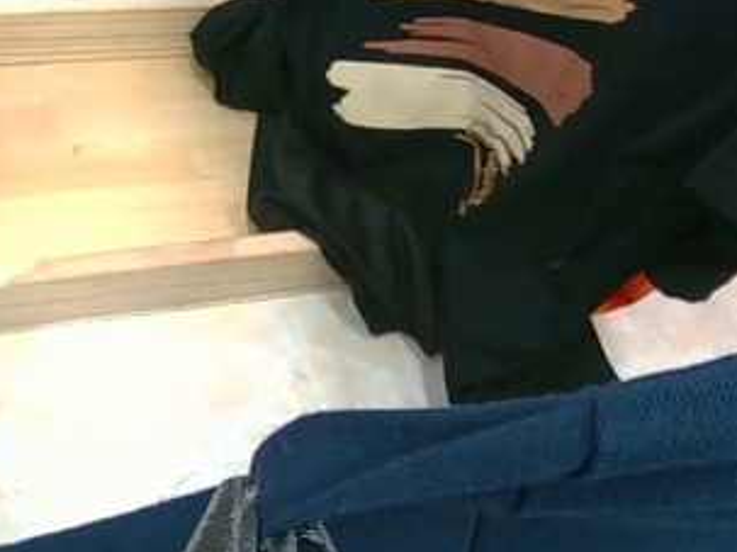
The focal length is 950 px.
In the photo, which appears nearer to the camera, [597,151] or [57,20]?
[597,151]

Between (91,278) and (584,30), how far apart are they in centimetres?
31.3

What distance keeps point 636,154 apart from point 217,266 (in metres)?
0.251

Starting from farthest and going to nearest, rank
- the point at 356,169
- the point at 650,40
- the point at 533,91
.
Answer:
the point at 356,169
the point at 533,91
the point at 650,40

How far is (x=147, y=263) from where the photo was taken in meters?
0.569

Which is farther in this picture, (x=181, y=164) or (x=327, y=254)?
(x=181, y=164)

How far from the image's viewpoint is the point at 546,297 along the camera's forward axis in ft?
1.877

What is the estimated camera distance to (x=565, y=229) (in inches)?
21.90

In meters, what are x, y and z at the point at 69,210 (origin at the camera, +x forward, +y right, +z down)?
(0.631, -0.202, -0.044)

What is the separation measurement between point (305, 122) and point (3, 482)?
32.2cm

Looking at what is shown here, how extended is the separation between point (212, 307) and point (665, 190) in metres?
0.287

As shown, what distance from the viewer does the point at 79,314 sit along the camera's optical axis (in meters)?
0.582

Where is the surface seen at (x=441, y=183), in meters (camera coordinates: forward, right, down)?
(0.649, 0.046, -0.060)

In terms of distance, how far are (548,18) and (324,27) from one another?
149 mm

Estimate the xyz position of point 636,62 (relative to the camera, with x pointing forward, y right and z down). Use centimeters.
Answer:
(50.4, 13.1, -10.5)

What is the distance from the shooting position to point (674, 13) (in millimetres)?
484

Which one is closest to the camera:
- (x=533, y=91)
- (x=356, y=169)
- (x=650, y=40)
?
(x=650, y=40)

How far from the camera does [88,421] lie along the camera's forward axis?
1.814 ft

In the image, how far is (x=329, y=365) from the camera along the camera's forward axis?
0.627 metres

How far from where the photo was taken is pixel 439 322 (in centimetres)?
62.0

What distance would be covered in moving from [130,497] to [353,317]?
201 mm

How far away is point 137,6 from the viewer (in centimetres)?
70.0

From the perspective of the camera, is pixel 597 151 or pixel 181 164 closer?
pixel 597 151
